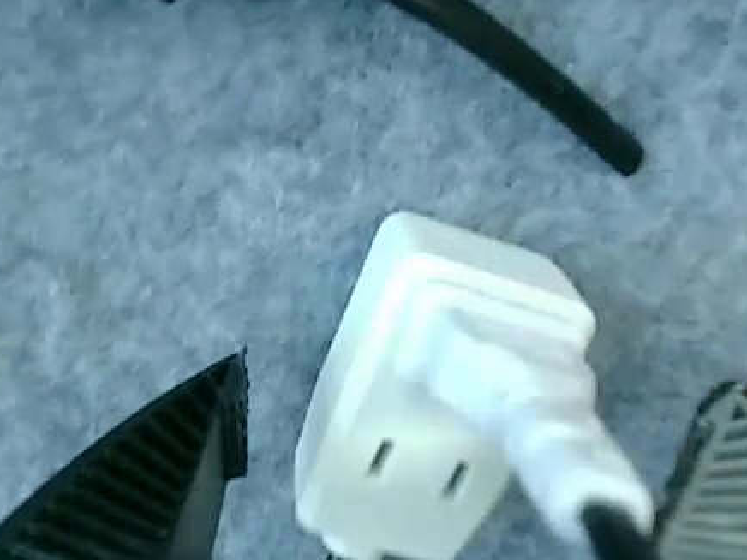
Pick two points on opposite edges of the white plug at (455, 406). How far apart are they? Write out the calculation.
Real size ~ 4.5 cm
Edges: (422, 217), (477, 526)
Apparent size = sqrt((477 - 422)**2 + (526 - 217)**2) = 314 px
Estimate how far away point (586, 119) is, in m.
0.102
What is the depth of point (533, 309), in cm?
10.0
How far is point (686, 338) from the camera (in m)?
0.121
